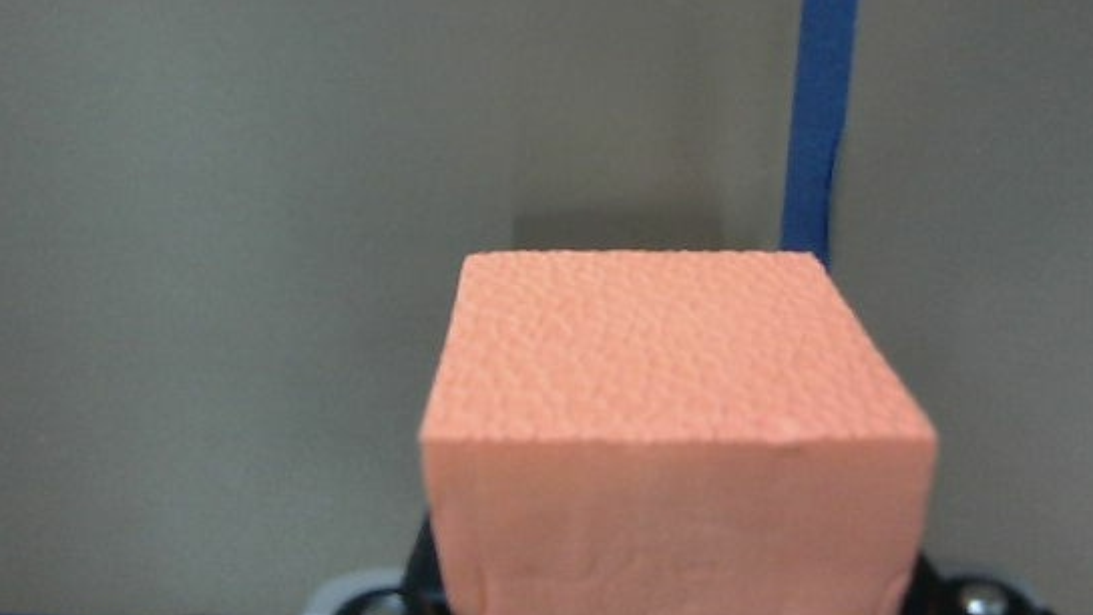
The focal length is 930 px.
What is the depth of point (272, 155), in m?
0.17
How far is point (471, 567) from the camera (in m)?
0.11
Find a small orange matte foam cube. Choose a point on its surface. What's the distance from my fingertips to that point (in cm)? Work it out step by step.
Where the fingertips would meet: pixel (648, 512), depth: about 16.0 cm
Small orange matte foam cube: pixel (680, 455), depth: about 10.4 cm
Forward = object depth - fingertip depth = 10.4 - 16.0 = -5.6 cm
Right of the fingertips: about -0.1 cm
Down from the fingertips: about -2.7 cm
Distance = sqrt(forward^2 + right^2 + down^2) = sqrt((-5.6)^2 + (-0.1)^2 + (-2.7)^2) = 6.2 cm
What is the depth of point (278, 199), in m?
0.18
